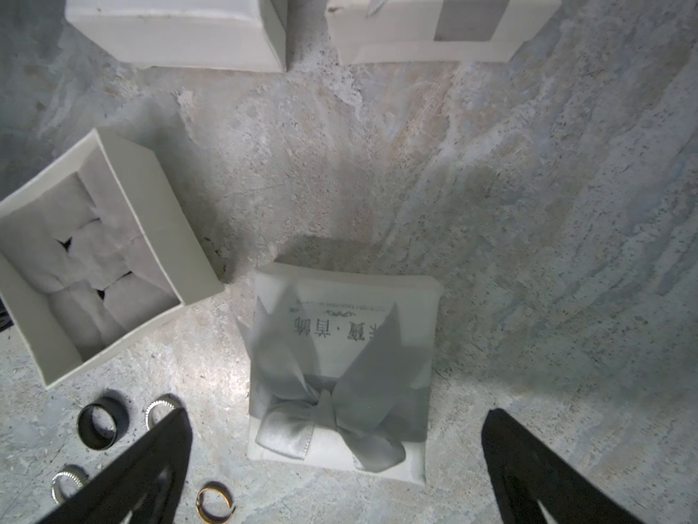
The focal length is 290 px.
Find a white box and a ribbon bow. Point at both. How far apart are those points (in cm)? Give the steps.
White box: pixel (131, 160), depth ≈ 12.8 cm
Ribbon bow: pixel (370, 408), depth ≈ 11.2 cm
Difference in the image plane ≈ 13.8 cm
Depth difference = 12.8 - 11.2 = 1.6 cm
Distance = sqrt(difference in the image plane^2 + depth difference^2) = sqrt(13.8^2 + 1.6^2) = 13.9 cm
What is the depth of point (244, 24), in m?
0.109
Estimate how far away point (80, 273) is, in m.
0.134
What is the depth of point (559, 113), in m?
0.130
